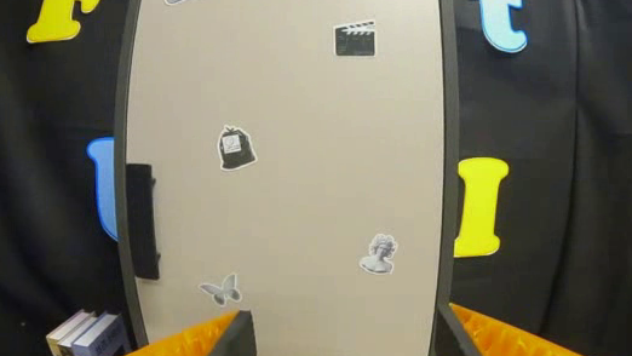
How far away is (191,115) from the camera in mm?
425

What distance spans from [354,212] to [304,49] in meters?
0.212

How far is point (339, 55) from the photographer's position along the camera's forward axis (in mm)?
410

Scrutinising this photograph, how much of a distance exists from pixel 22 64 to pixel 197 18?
2.414ft

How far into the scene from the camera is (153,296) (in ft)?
1.491

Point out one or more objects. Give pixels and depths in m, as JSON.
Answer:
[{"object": "shoe cabinet", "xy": [288, 178], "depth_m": 0.429}, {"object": "dark handle", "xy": [142, 220], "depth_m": 0.424}]

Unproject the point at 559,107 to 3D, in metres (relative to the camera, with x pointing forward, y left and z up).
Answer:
(0.993, -0.715, 0.227)

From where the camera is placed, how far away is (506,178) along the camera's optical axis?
1.029 meters

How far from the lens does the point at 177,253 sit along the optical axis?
44.5cm

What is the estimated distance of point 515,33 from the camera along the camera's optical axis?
965 mm

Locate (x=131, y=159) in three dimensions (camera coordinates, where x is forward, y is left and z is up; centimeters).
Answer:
(43.2, 21.8, 2.1)

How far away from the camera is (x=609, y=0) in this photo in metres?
0.766

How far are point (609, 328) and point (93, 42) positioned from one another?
5.091ft

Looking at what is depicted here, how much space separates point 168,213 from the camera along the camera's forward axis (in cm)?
43.9

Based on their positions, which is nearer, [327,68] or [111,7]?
[327,68]

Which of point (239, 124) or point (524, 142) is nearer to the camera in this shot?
point (239, 124)

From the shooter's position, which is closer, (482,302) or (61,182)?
(61,182)

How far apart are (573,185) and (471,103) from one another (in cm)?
41.2
